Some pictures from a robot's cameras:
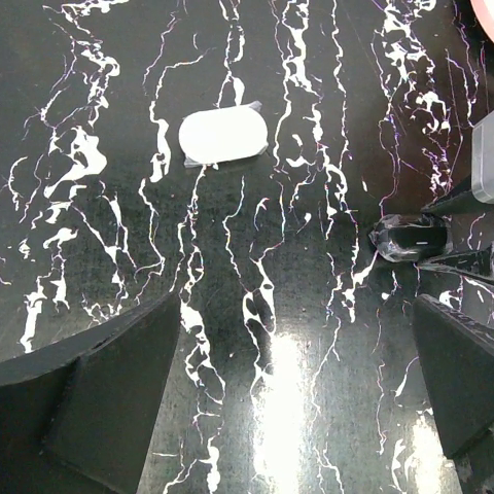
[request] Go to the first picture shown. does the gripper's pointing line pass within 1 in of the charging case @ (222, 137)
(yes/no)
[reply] no
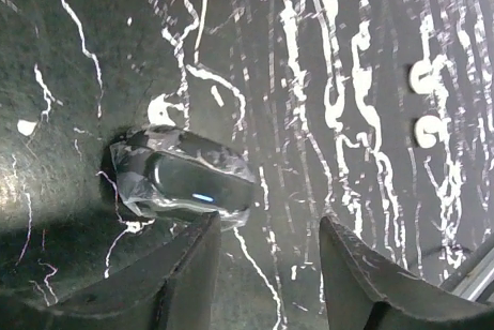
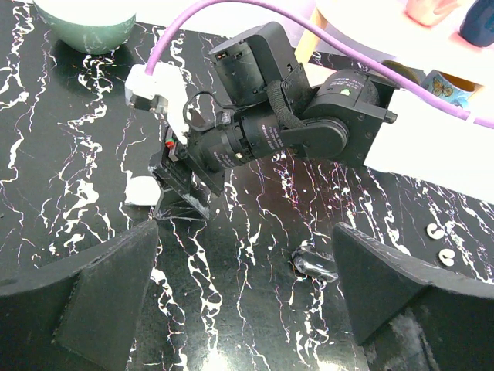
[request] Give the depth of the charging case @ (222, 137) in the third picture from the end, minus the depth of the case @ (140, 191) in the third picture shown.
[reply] -3.9 in
